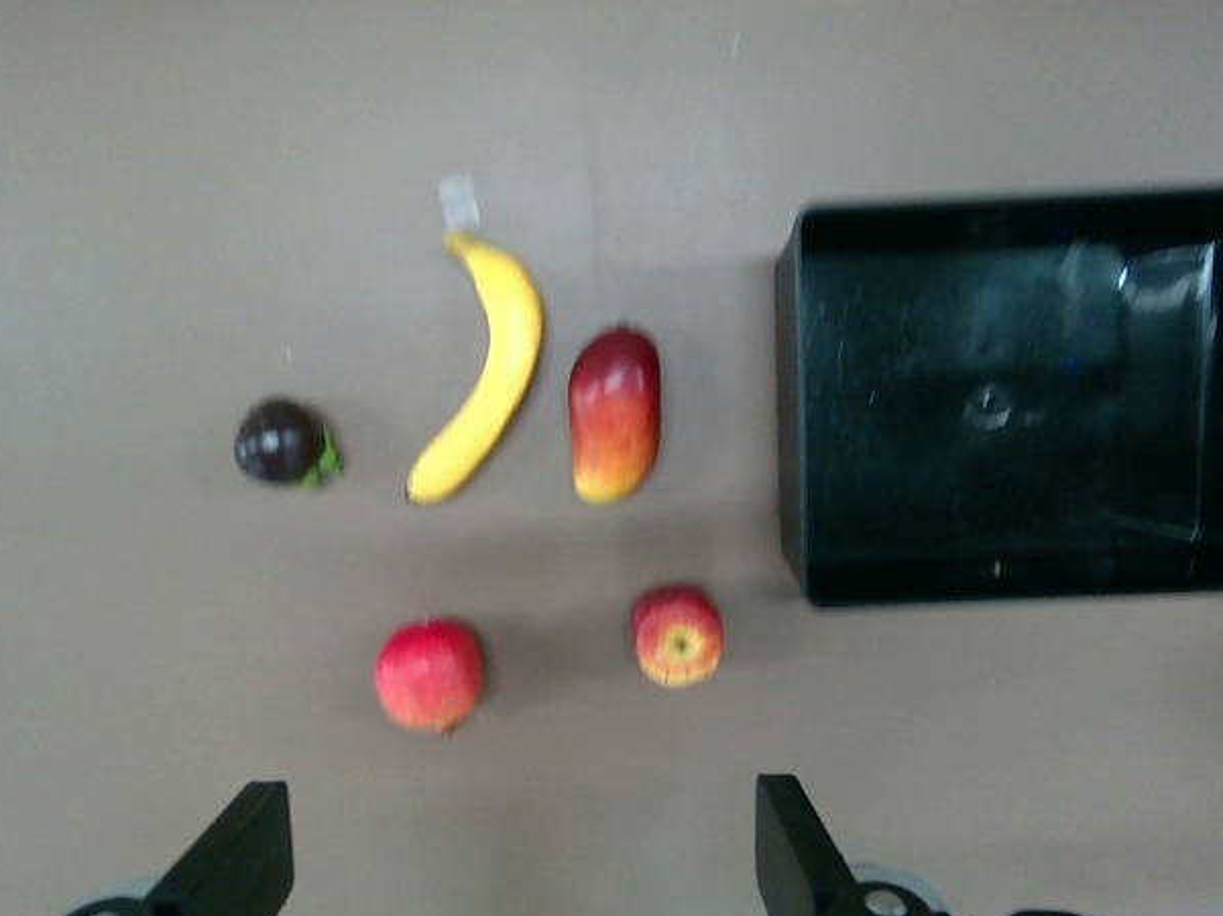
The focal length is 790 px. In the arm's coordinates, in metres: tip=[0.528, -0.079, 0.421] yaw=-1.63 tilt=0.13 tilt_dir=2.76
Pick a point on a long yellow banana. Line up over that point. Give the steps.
Long yellow banana: at (456, 452)
Spot straight below the gripper: (585, 470)
Error right in the image ~ -0.089 m
Error up in the image ~ 0.013 m
Image right, in the arm's axes = (cos(yaw), sin(yaw)) = (cos(-1.63), sin(-1.63)) = (-0.059, -0.998)
Image up, in the arm's axes = (-sin(yaw), cos(yaw)) = (0.998, -0.059)
Move = error right * image right + error up * image up = -0.089 * (-0.059, -0.998) + 0.013 * (0.998, -0.059) = (0.018, 0.088) m
Target = tip + move = (0.528, -0.079) + (0.018, 0.088) = (0.546, 0.009) m
Length of the move = sqrt(0.018**2 + 0.088**2) = 0.090 m
Already lined up (within 0.02 m)? 0.090 >= 0.02, so no
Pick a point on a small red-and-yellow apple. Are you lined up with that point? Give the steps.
Small red-and-yellow apple: at (678, 621)
Spot straight below the gripper: (585, 470)
Error right in the image ~ 0.062 m
Error up in the image ~ -0.103 m
Image right, in the arm's axes = (cos(yaw), sin(yaw)) = (cos(-1.63), sin(-1.63)) = (-0.059, -0.998)
Image up, in the arm's axes = (-sin(yaw), cos(yaw)) = (0.998, -0.059)
Move = error right * image right + error up * image up = 0.062 * (-0.059, -0.998) + (-0.103) * (0.998, -0.059) = (-0.106, -0.056) m
Target = tip + move = (0.528, -0.079) + (-0.106, -0.056) = (0.422, -0.135) m
Length of the move = sqrt((-0.106)**2 + (-0.056)**2) = 0.120 m
Lined up (within 0.02 m)? 0.120 >= 0.02, so no
